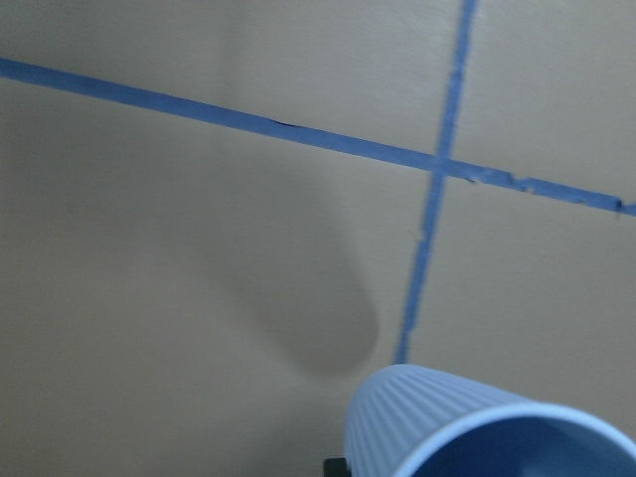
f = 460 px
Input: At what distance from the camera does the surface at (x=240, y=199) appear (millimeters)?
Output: 264
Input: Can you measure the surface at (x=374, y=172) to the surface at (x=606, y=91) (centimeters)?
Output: 16.6
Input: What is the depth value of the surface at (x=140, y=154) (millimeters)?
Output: 255
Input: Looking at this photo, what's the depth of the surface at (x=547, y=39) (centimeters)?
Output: 29.3
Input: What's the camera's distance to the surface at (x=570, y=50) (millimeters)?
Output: 295
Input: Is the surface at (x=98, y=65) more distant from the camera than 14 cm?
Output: Yes
